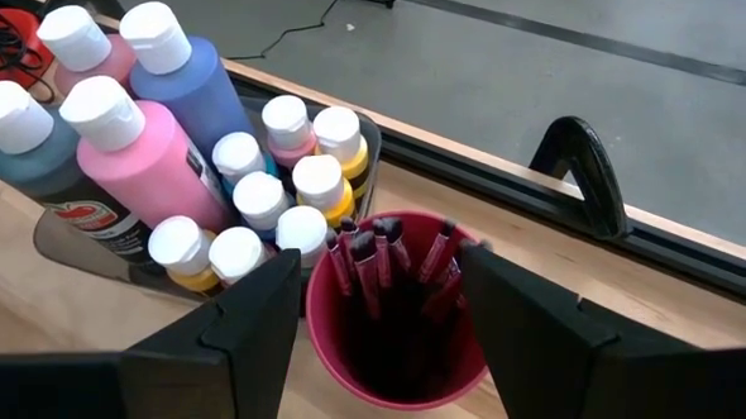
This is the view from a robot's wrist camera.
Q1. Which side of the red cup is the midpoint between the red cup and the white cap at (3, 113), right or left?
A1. left

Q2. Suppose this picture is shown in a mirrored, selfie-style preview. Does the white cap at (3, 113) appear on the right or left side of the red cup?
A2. right

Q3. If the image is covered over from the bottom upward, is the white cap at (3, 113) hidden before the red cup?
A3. no

